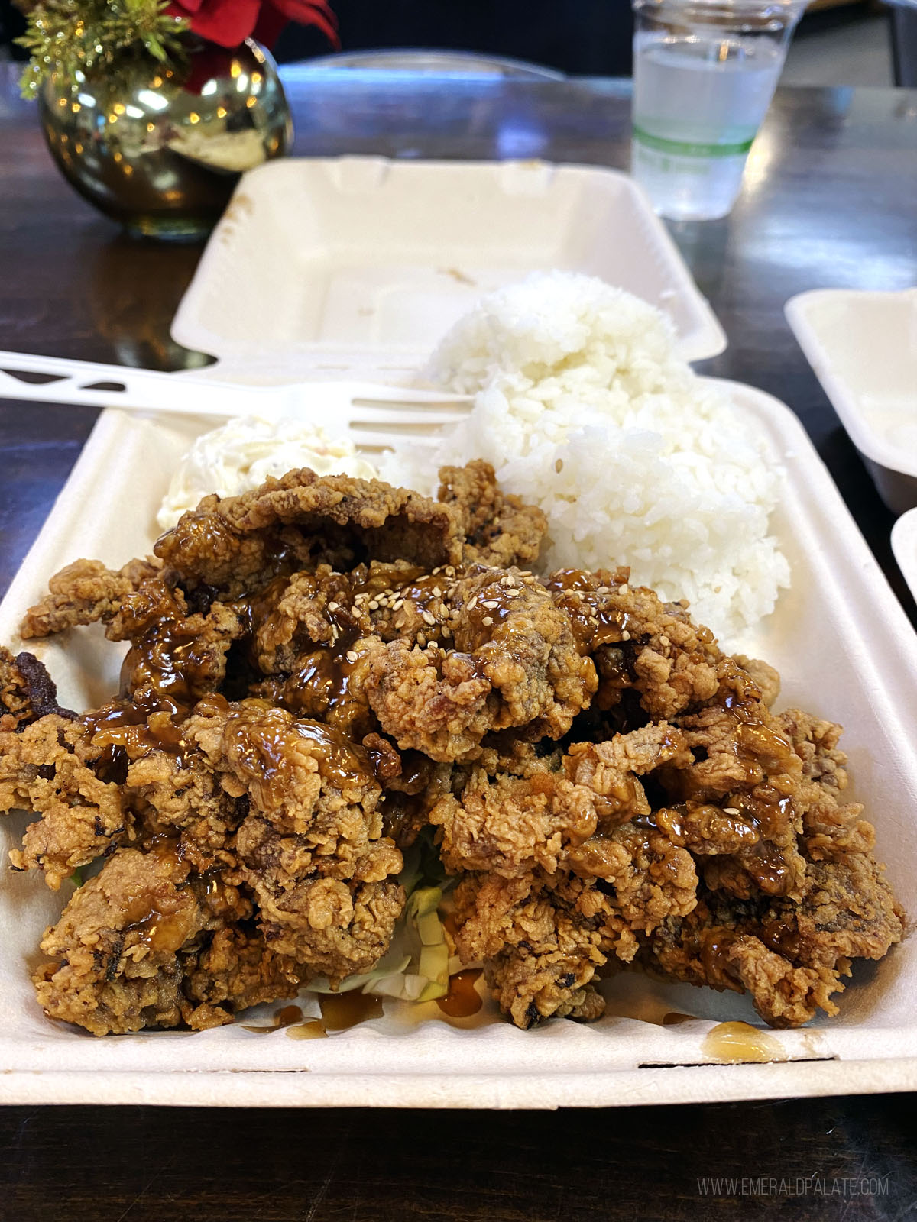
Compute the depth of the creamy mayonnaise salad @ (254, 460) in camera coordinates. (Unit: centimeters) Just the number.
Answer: 29.9
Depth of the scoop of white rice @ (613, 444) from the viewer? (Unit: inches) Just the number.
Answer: 11.1
